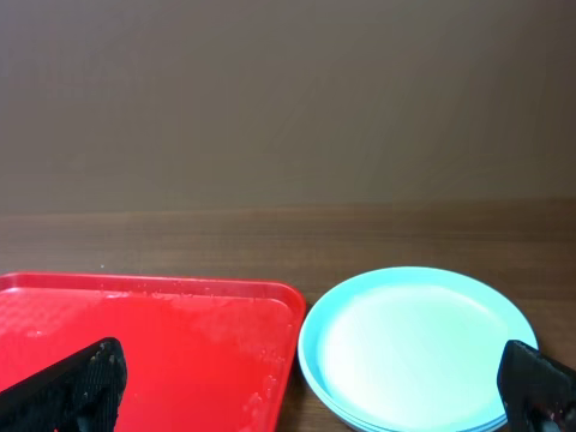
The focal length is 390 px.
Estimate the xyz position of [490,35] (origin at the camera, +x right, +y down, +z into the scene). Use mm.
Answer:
(262, -234, 484)

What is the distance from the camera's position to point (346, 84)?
1.770ft

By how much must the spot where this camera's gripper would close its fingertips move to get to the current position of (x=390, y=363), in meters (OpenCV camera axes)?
(0.079, 0.086, 0.220)

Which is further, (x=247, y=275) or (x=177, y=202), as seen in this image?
(x=177, y=202)

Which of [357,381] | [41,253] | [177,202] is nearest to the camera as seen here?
[357,381]

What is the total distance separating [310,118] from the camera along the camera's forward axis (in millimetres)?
568

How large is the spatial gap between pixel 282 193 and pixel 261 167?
54 millimetres

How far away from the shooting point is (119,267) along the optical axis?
519 millimetres

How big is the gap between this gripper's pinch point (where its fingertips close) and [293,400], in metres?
0.236

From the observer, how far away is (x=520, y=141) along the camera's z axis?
535 millimetres

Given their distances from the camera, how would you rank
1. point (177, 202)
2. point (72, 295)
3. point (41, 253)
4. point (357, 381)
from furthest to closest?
point (177, 202) > point (41, 253) > point (72, 295) > point (357, 381)

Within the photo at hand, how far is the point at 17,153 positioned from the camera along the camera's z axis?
0.671m

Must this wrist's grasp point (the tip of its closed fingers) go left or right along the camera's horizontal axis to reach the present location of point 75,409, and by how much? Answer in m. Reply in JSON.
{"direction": "left", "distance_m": 0.048}

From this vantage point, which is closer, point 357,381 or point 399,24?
point 357,381

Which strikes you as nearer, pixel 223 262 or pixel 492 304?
pixel 492 304

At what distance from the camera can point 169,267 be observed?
1.660 feet

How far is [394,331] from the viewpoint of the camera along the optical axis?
13.52 inches

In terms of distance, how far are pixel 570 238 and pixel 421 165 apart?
0.216m

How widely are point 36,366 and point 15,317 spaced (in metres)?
0.103

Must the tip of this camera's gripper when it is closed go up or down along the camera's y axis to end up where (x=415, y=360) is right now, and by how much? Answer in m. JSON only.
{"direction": "down", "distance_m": 0.084}

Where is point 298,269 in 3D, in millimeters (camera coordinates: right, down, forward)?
(13, 64, 469)

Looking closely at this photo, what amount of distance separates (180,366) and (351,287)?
17.2 centimetres

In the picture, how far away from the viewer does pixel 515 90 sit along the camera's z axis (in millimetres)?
508

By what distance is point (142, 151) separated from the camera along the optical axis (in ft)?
2.079

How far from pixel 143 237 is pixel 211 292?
207mm

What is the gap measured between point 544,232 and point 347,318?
314 millimetres

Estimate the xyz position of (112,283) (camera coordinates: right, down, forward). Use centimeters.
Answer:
(-20.4, 7.9, 46.6)
